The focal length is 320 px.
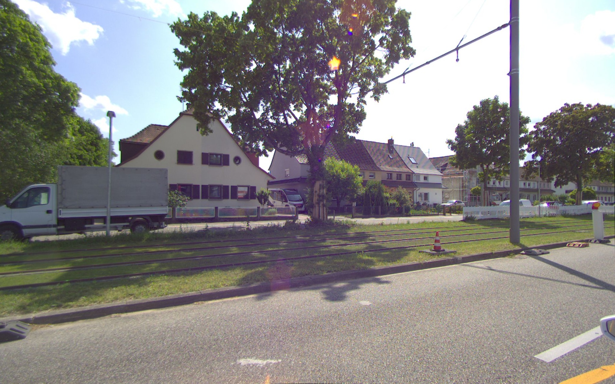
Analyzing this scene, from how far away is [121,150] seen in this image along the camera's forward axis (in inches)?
1026

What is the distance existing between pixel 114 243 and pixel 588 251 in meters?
15.0

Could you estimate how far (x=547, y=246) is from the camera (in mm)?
10402

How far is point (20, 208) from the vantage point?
1119cm

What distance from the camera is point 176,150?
2672cm

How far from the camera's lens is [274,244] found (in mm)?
10703

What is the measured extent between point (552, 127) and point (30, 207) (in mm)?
44167

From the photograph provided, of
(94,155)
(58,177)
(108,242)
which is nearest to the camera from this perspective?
(108,242)

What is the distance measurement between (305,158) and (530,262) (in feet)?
41.3

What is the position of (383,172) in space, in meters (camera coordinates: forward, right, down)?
(44.56, 10.46, -2.93)

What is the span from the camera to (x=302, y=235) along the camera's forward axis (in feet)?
43.8

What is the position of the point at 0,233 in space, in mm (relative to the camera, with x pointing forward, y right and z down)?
(10873, -10675, 1285)

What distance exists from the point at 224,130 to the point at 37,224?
18739 mm

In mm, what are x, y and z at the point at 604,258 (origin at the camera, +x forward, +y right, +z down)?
(8184, 7641, 1589)

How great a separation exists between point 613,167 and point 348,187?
36.0 meters

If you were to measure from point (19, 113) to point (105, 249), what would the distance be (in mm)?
6324

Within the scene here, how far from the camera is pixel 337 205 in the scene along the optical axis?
36.6 m

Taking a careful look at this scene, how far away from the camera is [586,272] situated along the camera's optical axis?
6616 mm

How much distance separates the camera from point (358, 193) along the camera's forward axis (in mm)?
35028

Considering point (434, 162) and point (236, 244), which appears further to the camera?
point (434, 162)

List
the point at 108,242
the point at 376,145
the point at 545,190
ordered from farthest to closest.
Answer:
the point at 545,190, the point at 376,145, the point at 108,242

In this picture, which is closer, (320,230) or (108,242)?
(108,242)
